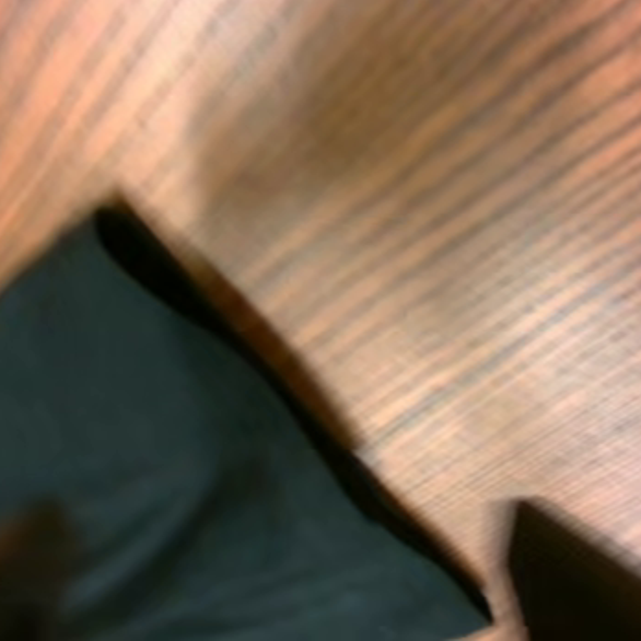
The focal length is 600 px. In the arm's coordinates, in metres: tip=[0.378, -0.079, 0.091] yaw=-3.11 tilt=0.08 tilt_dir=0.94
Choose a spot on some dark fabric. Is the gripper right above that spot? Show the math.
Dark fabric: at (91, 407)
Going straight down, the gripper lands at: (301, 269)
Offset right in the picture ≈ -0.074 m
Offset up in the picture ≈ -0.055 m
Picture right, in the arm's axes = (cos(yaw), sin(yaw)) = (cos(-3.11), sin(-3.11)) = (-1.000, -0.032)
Picture up, in the arm's axes = (-sin(yaw), cos(yaw)) = (0.032, -1.000)
Move = offset right × picture right + offset up × picture up = -0.074 × (-1.000, -0.032) + (-0.055) × (0.032, -1.000) = (0.072, 0.057) m
New position = tip + move = (0.378, -0.079) + (0.072, 0.057) = (0.450, -0.022) m
Length of the move = √(0.072² + 0.057²) = 0.092 m
Lined up (within 0.02 m)? 0.092 ≥ 0.02, so no
